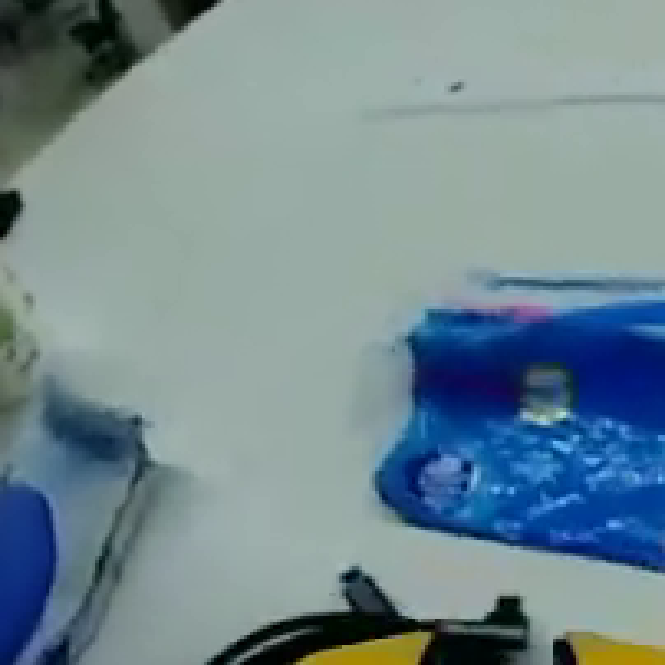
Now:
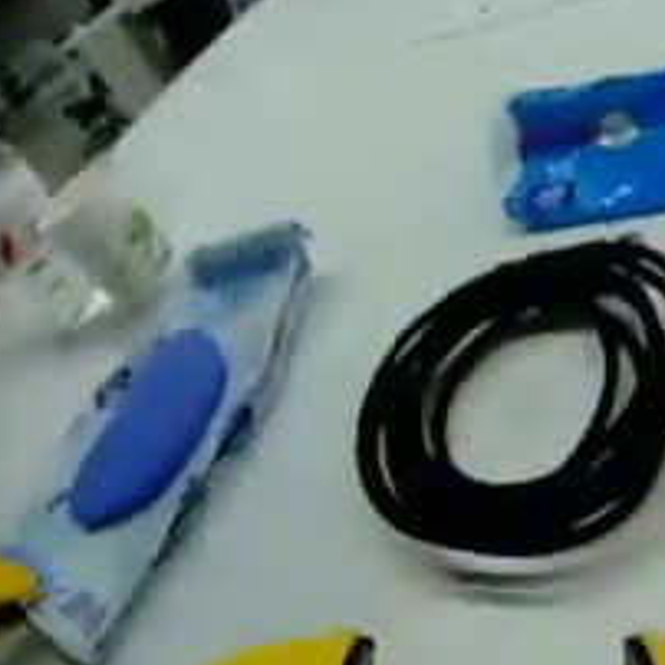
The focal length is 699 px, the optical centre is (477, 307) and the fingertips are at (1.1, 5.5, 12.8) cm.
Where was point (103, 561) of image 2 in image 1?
out of view
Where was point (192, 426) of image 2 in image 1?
[19, 622]
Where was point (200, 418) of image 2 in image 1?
[26, 616]
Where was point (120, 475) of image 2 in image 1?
out of view
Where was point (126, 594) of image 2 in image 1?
out of view
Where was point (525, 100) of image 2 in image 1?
[427, 329]
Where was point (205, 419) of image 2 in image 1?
[30, 624]
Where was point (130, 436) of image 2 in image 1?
out of view
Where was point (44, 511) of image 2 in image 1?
out of view
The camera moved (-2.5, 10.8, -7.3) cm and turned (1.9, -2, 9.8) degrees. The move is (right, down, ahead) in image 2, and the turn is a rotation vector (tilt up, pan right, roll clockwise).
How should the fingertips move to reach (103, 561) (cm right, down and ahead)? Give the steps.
Match in image 1: out of view, so can't triangulate
Estimated depth ≈ 24.5 cm
Right of the camera ≈ -15.4 cm
Down from the camera ≈ 10.5 cm
Offset = (right, down, depth) - fingertips = (-15.4, 10.5, 24.5) - (1.1, 5.5, 12.8) = (-16.5, 5.0, 11.7) cm
Between the fingers? no
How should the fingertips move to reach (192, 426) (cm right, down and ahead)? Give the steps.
Match in image 1: (19, 622)
Lens distortion: too large to triangulate
Estimated depth ≈ 27.6 cm
Right of the camera ≈ -12.1 cm
Down from the camera ≈ 5.0 cm
Offset = (right, down, depth) - fingertips = (-12.1, 5.0, 27.6) - (1.1, 5.5, 12.8) = (-13.2, -0.5, 14.8) cm
Between the fingers? no
